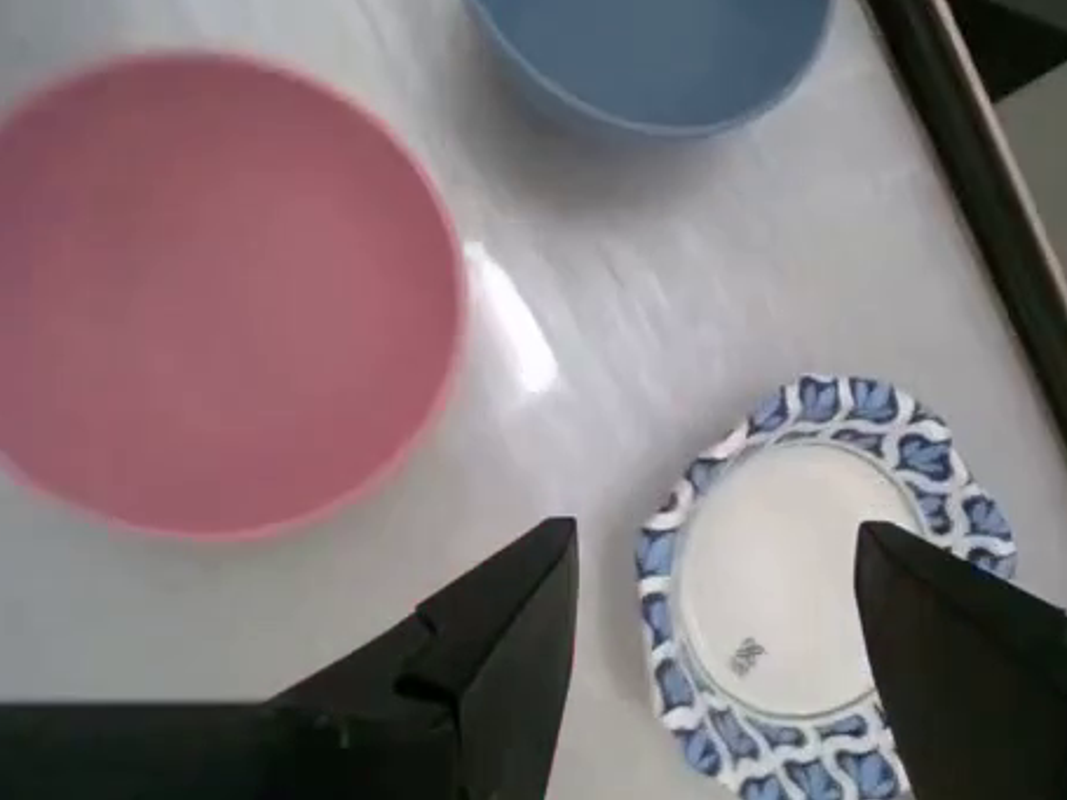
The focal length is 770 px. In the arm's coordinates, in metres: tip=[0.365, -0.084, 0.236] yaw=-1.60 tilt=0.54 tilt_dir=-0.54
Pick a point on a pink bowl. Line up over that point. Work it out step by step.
Pink bowl: at (198, 289)
Where the gripper would land: (512, 519)
Gap right in the picture ≈ -0.122 m
Gap up in the picture ≈ 0.085 m
Picture right, in the arm's axes = (cos(yaw), sin(yaw)) = (cos(-1.60), sin(-1.60)) = (-0.029, -1.000)
Picture up, in the arm's axes = (-sin(yaw), cos(yaw)) = (1.000, -0.029)
Move = gap right × picture right + gap up × picture up = -0.122 × (-0.029, -1.000) + 0.085 × (1.000, -0.029) = (0.089, 0.120) m
Goal = tip + move = (0.365, -0.084) + (0.089, 0.120) = (0.454, 0.036) m
Distance to move = √(0.089² + 0.120²) = 0.149 m
Lined up to begin with (within 0.02 m)? 0.149 ≥ 0.02, so no
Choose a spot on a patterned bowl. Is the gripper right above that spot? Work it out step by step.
Patterned bowl: at (838, 458)
Where the gripper would land: (512, 519)
Gap right in the picture ≈ 0.158 m
Gap up in the picture ≈ 0.030 m
Picture right, in the arm's axes = (cos(yaw), sin(yaw)) = (cos(-1.60), sin(-1.60)) = (-0.029, -1.000)
Picture up, in the arm's axes = (-sin(yaw), cos(yaw)) = (1.000, -0.029)
Move = gap right × picture right + gap up × picture up = 0.158 × (-0.029, -1.000) + 0.030 × (1.000, -0.029) = (0.025, -0.159) m
Goal = tip + move = (0.365, -0.084) + (0.025, -0.159) = (0.390, -0.243) m
Distance to move = √(0.025² + (-0.159)²) = 0.161 m
Lined up (within 0.02 m)? 0.161 ≥ 0.02, so no
